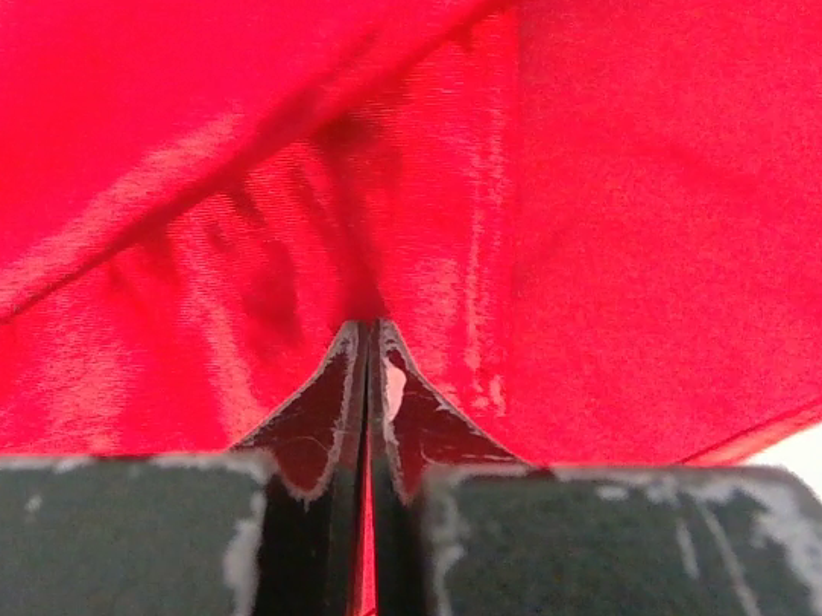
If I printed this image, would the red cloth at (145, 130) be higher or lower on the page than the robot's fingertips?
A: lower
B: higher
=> B
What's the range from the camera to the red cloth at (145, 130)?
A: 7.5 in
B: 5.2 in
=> B
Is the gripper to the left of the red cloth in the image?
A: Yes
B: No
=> B
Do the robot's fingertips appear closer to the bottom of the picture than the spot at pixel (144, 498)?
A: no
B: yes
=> A
